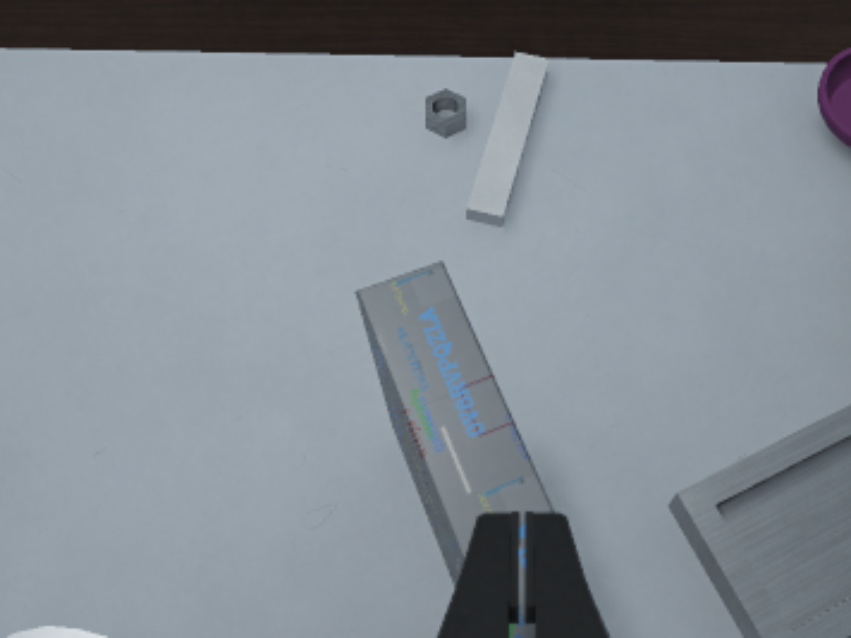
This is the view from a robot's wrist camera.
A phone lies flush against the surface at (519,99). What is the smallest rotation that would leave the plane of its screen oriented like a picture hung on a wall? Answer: 89°
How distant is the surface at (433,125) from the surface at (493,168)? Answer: 3.3 centimeters
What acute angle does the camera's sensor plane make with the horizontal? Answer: 26°
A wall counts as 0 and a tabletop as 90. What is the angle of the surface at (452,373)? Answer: 90°
